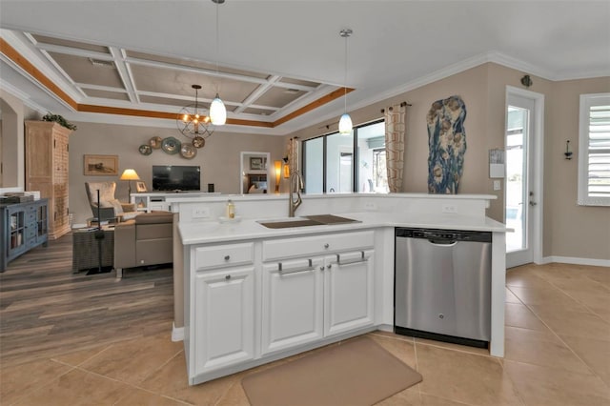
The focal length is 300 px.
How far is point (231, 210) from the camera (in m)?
2.30
